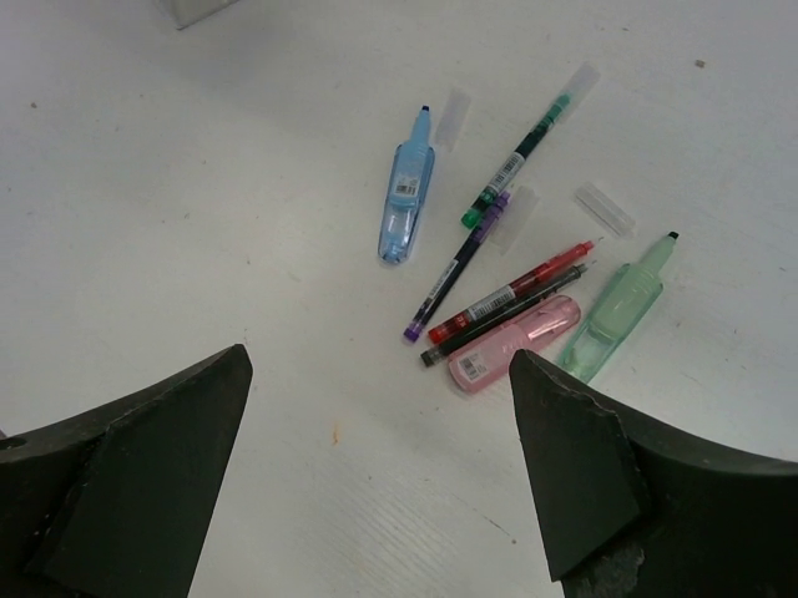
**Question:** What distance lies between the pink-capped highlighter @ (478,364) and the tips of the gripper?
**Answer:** Roughly 14.9 cm.

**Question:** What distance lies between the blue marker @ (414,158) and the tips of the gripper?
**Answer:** Roughly 21.4 cm.

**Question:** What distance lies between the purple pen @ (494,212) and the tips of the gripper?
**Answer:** Roughly 19.7 cm.

